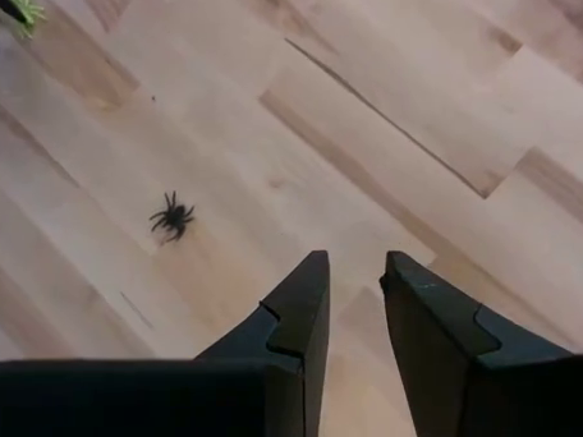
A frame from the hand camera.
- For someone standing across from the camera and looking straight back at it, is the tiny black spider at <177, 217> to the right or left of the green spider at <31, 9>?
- left
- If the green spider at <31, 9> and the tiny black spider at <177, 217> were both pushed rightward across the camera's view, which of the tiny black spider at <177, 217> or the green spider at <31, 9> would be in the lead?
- the tiny black spider
